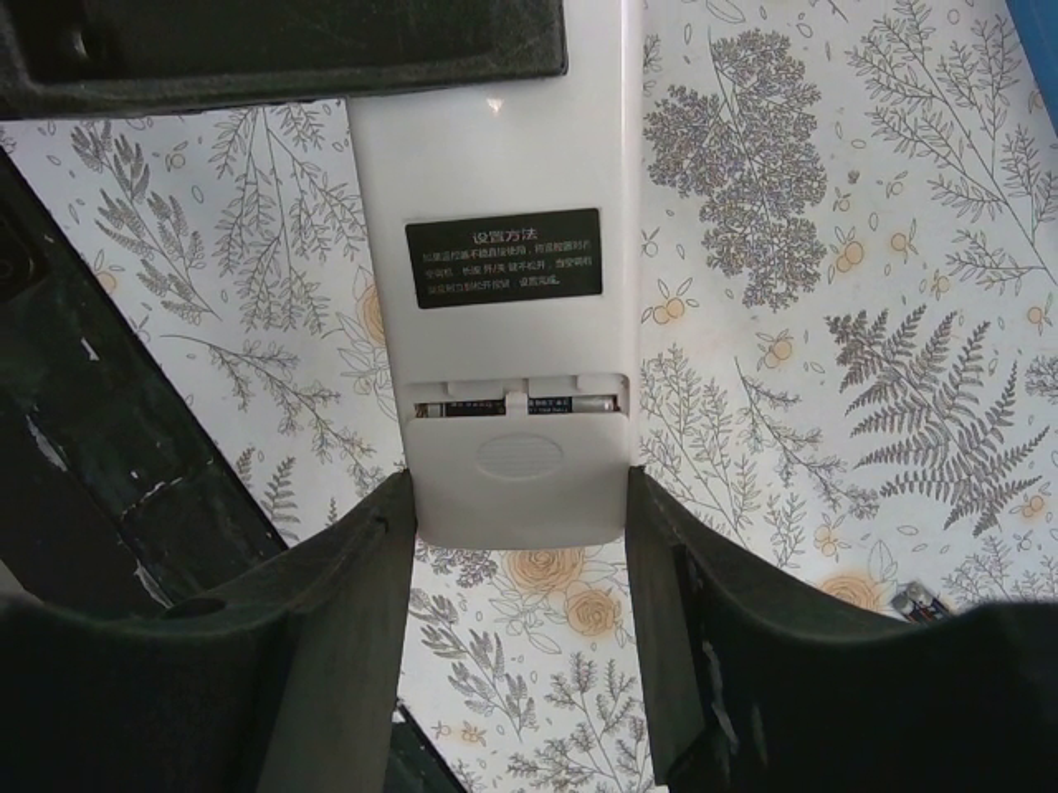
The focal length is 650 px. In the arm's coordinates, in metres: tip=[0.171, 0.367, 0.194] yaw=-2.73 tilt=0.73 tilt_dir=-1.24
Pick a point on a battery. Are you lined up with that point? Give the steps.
Battery: pixel (541, 405)
Spot straight below the gripper: (523, 487)
Error right in the picture ≈ 0.004 m
Error up in the picture ≈ 0.019 m
Picture right, in the arm's axes = (cos(yaw), sin(yaw)) = (cos(-2.73), sin(-2.73)) = (-0.916, -0.400)
Picture up, in the arm's axes = (-sin(yaw), cos(yaw)) = (0.400, -0.916)
Move = error right · picture right + error up · picture up = 0.004 · (-0.916, -0.400) + 0.019 · (0.400, -0.916) = (0.004, -0.019) m
New position = tip + move = (0.171, 0.367) + (0.004, -0.019) = (0.175, 0.348) m
Length of the move = √(0.004² + (-0.019)²) = 0.019 m
Lined up (within 0.02 m)? 0.019 < 0.02, so yes
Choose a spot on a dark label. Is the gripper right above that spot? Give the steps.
Dark label: pixel (546, 255)
Spot straight below the gripper: (523, 487)
Error right in the picture ≈ 0.004 m
Error up in the picture ≈ 0.051 m
Picture right, in the arm's axes = (cos(yaw), sin(yaw)) = (cos(-2.73), sin(-2.73)) = (-0.916, -0.400)
Picture up, in the arm's axes = (-sin(yaw), cos(yaw)) = (0.400, -0.916)
Move = error right · picture right + error up · picture up = 0.004 · (-0.916, -0.400) + 0.051 · (0.400, -0.916) = (0.017, -0.048) m
New position = tip + move = (0.171, 0.367) + (0.017, -0.048) = (0.188, 0.319) m
Length of the move = √(0.017² + (-0.048)²) = 0.051 m
Lined up (within 0.02 m)? 0.051 ≥ 0.02, so no
